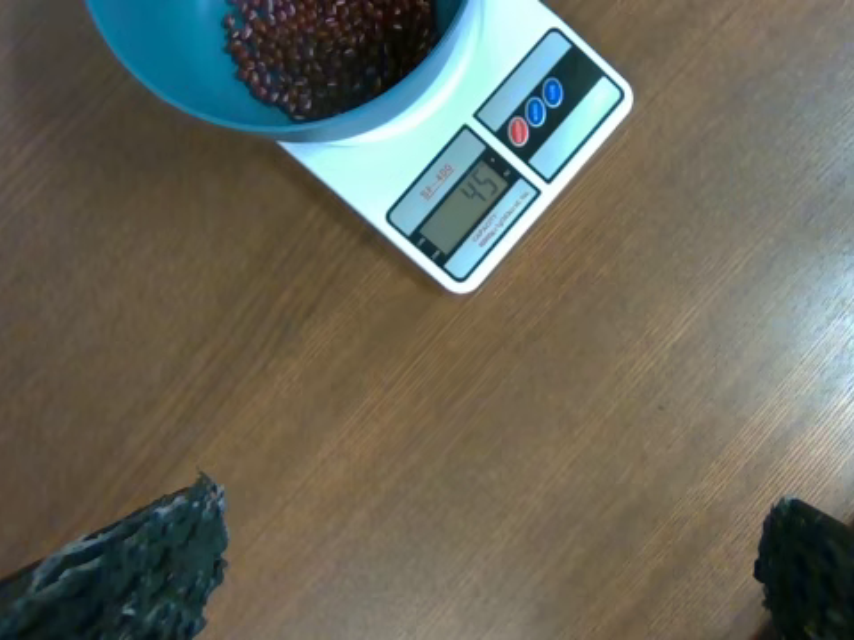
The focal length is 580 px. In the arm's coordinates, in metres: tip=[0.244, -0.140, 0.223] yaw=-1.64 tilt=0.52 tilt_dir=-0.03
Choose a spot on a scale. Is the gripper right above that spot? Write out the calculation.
Scale: pixel (456, 175)
Spot straight below the gripper: (508, 408)
Offset right in the image ≈ -0.030 m
Offset up in the image ≈ 0.127 m
Image right, in the arm's axes = (cos(yaw), sin(yaw)) = (cos(-1.64), sin(-1.64)) = (-0.069, -0.998)
Image up, in the arm's axes = (-sin(yaw), cos(yaw)) = (0.998, -0.069)
Move = offset right * image right + offset up * image up = -0.030 * (-0.069, -0.998) + 0.127 * (0.998, -0.069) = (0.129, 0.021) m
Goal = tip + move = (0.244, -0.140) + (0.129, 0.021) = (0.373, -0.119) m
Length of the move = sqrt(0.129^2 + 0.021^2) = 0.131 m
Lined up (within 0.02 m)? 0.131 >= 0.02, so no
